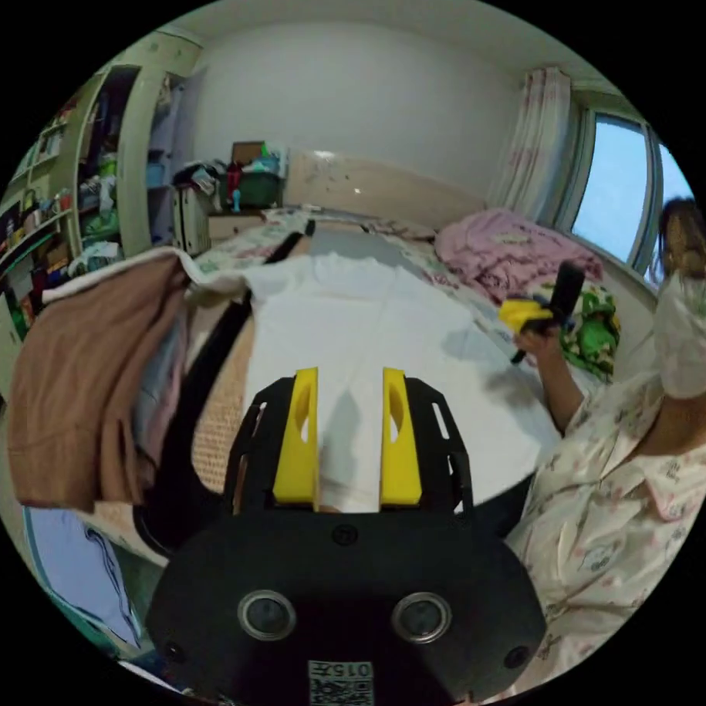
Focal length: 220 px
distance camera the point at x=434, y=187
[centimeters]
225.8 centimeters.

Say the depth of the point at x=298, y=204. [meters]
2.392 meters.

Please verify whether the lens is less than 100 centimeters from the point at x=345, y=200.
No.

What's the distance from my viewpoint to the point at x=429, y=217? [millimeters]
2484 millimeters.

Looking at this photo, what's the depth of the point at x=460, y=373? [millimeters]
484 millimeters.

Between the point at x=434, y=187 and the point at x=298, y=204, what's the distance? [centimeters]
177.1 centimeters.

